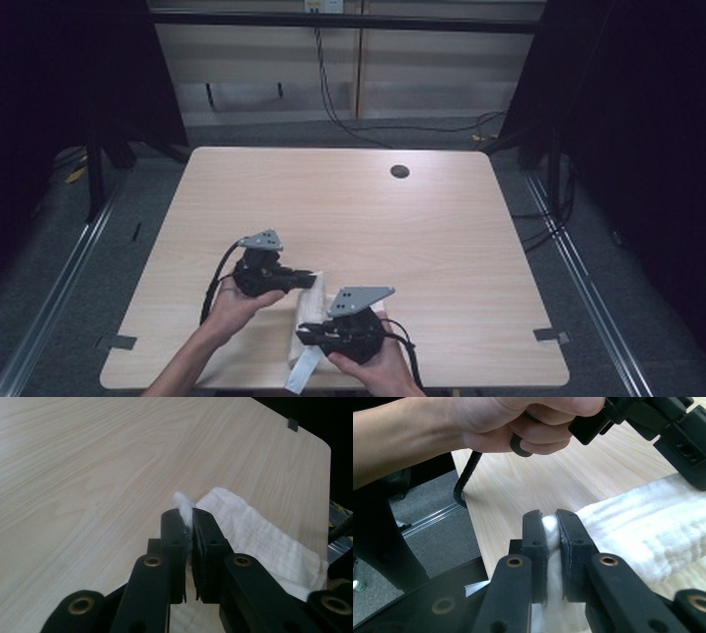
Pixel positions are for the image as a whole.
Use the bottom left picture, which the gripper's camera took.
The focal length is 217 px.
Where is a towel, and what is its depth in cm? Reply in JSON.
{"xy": [262, 538], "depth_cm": 23.3}
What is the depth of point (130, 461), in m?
0.239
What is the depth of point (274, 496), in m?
0.283
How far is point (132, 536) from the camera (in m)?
0.190
